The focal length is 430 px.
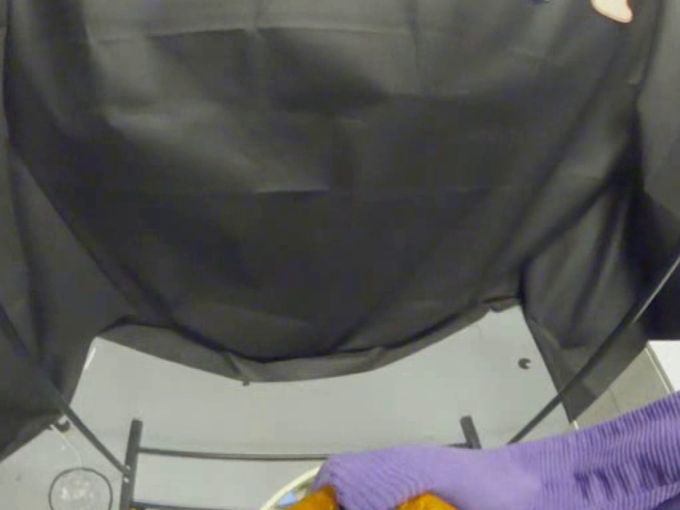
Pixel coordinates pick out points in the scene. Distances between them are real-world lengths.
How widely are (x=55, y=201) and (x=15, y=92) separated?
0.348 metres

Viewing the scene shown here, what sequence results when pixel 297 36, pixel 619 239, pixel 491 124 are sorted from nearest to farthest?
pixel 297 36 → pixel 491 124 → pixel 619 239

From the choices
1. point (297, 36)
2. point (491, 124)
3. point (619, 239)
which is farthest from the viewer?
point (619, 239)

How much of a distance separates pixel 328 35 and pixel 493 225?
0.685 metres

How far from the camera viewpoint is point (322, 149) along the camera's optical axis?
882 mm

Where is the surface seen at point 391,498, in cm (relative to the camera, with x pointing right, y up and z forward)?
(1.6, -8.7, 11.3)

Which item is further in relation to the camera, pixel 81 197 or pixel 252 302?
pixel 252 302

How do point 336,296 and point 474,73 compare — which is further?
point 336,296

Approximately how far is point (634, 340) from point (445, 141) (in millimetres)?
950

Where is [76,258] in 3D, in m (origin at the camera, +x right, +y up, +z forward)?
(-0.732, -0.007, 1.018)

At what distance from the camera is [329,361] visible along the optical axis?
4.350ft

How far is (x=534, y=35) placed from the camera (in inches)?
30.13

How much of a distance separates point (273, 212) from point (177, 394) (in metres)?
0.743

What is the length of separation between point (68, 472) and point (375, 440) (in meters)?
0.910

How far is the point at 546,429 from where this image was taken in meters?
1.118

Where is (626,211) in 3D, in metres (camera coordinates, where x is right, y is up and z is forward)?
(0.875, 0.161, 1.085)

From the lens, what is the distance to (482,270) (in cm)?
119.7

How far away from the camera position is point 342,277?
44.67 inches

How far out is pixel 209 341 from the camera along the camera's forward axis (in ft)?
4.210

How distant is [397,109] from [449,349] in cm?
95.3

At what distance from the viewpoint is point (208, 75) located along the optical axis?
774 mm

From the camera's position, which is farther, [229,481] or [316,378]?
[316,378]

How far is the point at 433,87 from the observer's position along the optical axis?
2.686 ft
